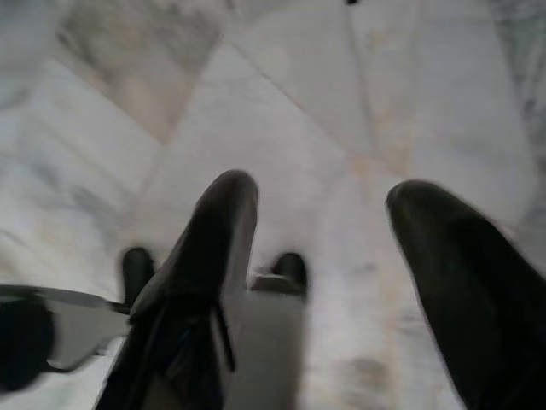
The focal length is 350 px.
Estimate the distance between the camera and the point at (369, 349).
0.634 metres
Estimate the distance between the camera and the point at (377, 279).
0.634 metres
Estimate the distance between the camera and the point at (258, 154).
0.657 metres
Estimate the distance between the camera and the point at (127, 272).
0.632 metres
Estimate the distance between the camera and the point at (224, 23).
0.667 metres
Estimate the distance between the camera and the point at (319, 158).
0.647 metres
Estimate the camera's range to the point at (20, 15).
0.790 metres
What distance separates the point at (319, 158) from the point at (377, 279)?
0.248 metres
